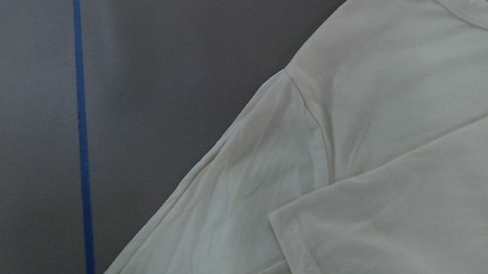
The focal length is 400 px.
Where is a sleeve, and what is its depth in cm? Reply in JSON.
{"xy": [210, 234], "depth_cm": 31.1}
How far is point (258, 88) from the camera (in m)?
0.323
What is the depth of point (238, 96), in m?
0.329
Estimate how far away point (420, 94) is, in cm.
27.1
